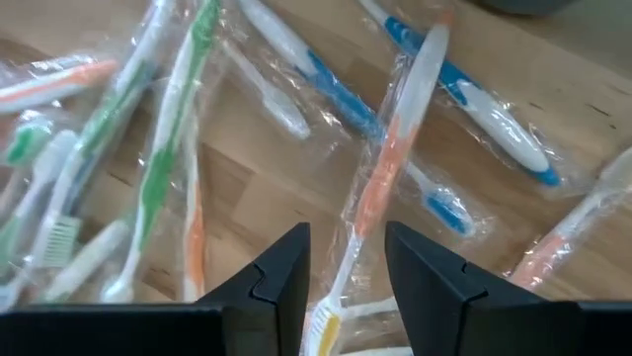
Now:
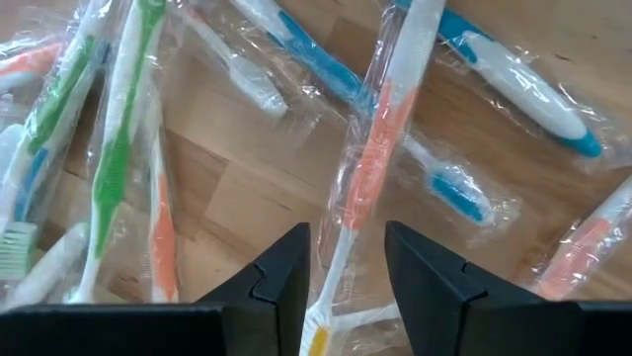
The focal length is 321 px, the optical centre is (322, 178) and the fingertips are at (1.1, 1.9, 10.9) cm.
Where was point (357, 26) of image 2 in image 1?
[372, 67]
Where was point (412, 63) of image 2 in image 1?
[416, 103]
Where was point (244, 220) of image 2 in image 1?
[266, 223]
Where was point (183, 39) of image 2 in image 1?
[224, 68]
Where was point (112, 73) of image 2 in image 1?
[163, 94]
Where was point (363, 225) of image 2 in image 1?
[370, 233]
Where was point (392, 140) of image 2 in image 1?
[397, 165]
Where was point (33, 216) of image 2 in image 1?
[77, 211]
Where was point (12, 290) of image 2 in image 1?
[55, 276]
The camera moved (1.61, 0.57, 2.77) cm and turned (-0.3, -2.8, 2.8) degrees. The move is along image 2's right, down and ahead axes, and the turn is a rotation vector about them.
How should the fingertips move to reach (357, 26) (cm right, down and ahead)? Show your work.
Match in image 1: (372, 67)
Lens distortion: small
Corrected for the turn = (372, 67) rotated by (0.3, 2.8, -2.8) degrees = (383, 61)
Disparity in y = 61 - 26 = 35 px
Pixels from centre = 61 - 178 = -117 px
Depth = (focal length × move down - pixels from centre × move ahead) / disparity = (321 × 0.57 - (-117) × 2.77) / 35 = (182.97 - (-324.09)) / 35 = 507.06 / 35 = 14.5 cm
Right of the camera = (x - centre x) × depth / focal length = (357 - 322) × 14.5 / 321 = 1.6 cm
Down from the camera = (y - centre y) × depth / focal length = (26 - 178) × 14.5 / 321 = -6.9 cm
From the fingertips = (right, down, depth) - fingertips = (1.6, -6.9, 14.5) - (1.1, 1.9, 10.9) = (0.5, -8.8, 3.6) cm
Between the fingers? no
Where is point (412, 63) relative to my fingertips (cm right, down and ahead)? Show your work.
Match in image 1: (416, 103)
Lens distortion: small
Corrected for the turn = (416, 103) rotated by (0.3, 2.8, -2.8) degrees = (430, 95)
Disparity in y = 95 - 63 = 32 px
Pixels from centre = 95 - 178 = -83 px
Depth = (focal length × move down - pixels from centre × move ahead) / disparity = (321 × 0.57 - (-83) × 2.77) / 32 = (182.97 - (-229.91)) / 32 = 412.88 / 32 = 12.9 cm
Right of the camera = (x - centre x) × depth / focal length = (412 - 322) × 12.9 / 321 = 3.6 cm
Down from the camera = (y - centre y) × depth / focal length = (63 - 178) × 12.9 / 321 = -4.6 cm
From the fingertips = (right, down, depth) - fingertips = (3.6, -4.6, 12.9) - (1.1, 1.9, 10.9) = (2.5, -6.5, 2.0) cm
Between the fingers? no
